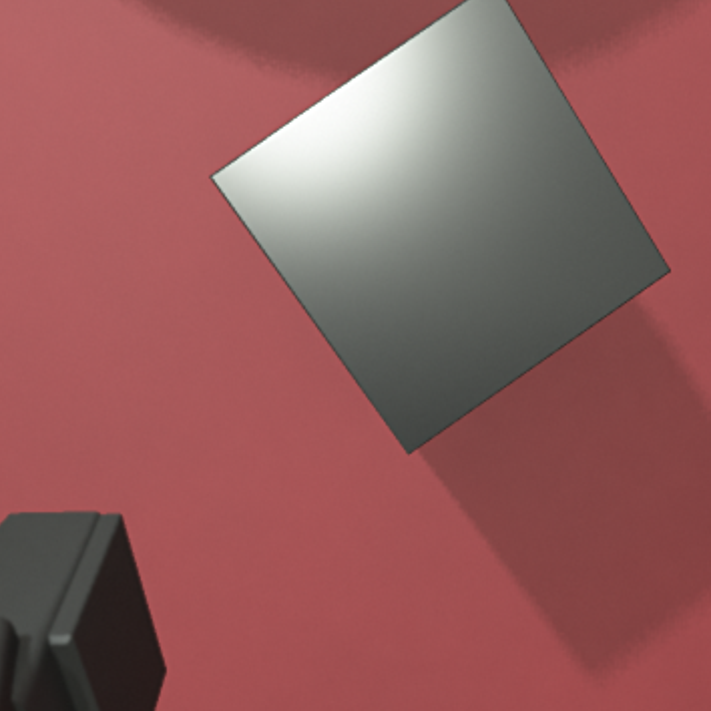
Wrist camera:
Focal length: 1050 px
The lateral correction needed for the cube is to the left.
The arm's lateral step to align the jaws with the point at (215, 695) is 6.8 centimeters to the left.
The forward distance from the fingertips along the tool axis to the cube is 7.9 centimeters.
The axial distance from the jaws to the point at (215, 695) is 7.7 centimeters.
